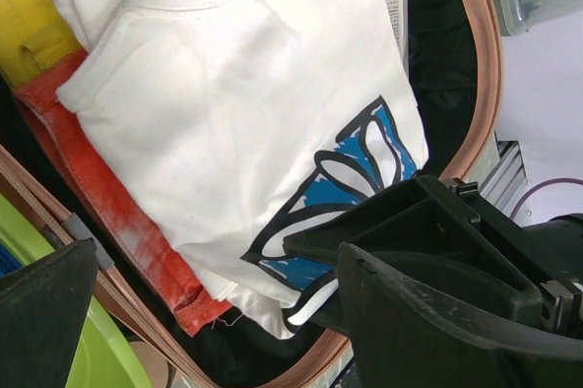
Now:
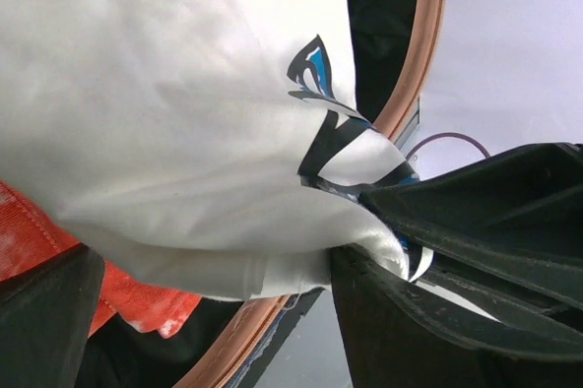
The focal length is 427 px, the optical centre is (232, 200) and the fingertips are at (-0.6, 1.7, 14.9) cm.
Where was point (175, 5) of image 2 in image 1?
[256, 85]
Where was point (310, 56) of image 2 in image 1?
[375, 112]
